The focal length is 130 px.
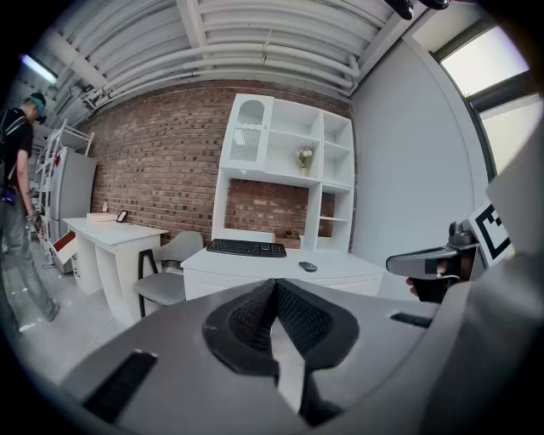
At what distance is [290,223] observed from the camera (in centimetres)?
116.2

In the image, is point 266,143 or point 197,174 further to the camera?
point 197,174

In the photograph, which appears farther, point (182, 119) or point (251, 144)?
point (182, 119)

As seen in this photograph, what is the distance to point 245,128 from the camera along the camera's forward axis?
2.569ft

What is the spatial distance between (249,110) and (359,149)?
1.26m

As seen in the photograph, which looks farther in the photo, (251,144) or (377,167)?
(377,167)

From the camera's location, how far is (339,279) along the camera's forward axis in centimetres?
49.7

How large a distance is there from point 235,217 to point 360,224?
1.25 metres

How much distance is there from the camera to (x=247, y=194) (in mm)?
1112

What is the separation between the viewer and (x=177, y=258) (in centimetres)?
91.1

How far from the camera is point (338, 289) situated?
0.50 m

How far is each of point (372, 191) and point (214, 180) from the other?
4.939 feet

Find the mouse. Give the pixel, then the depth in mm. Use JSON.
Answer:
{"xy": [307, 267], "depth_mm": 533}

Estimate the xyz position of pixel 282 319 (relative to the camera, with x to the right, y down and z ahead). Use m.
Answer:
(0.008, 0.088, 0.091)

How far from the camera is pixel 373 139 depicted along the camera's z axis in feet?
3.39

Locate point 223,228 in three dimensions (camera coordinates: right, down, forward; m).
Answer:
(-0.408, 0.110, 1.006)

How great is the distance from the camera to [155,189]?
1.00 m

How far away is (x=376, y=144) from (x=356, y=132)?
391 mm
